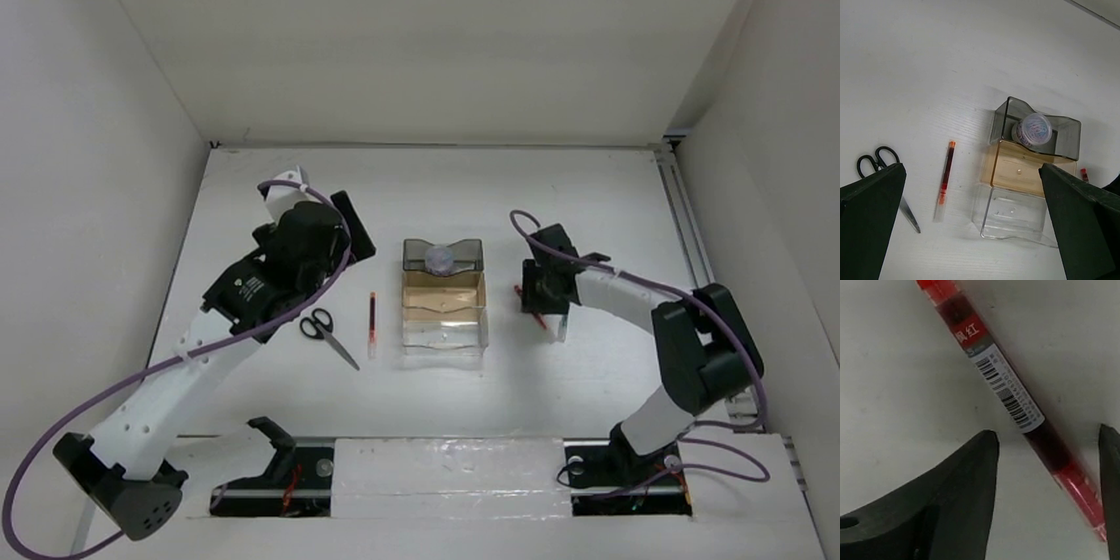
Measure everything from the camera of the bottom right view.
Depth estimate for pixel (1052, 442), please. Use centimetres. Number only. 15
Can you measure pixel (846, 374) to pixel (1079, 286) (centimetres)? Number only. 8
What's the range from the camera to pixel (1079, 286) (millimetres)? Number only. 124
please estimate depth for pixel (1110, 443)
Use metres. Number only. 0.12
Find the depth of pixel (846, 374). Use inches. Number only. 6
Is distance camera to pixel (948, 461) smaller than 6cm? No.
